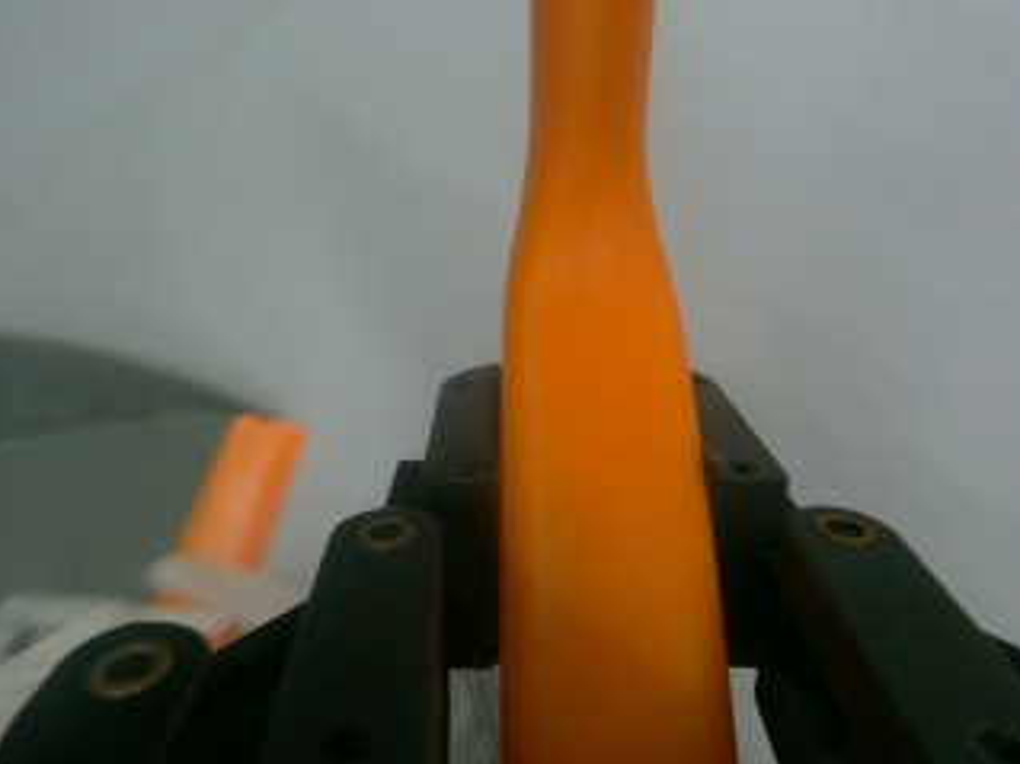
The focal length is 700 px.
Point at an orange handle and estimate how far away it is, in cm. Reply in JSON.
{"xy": [612, 615], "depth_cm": 7.0}
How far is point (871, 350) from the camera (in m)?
0.153
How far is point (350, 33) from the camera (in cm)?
23.5
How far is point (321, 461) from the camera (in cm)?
16.3
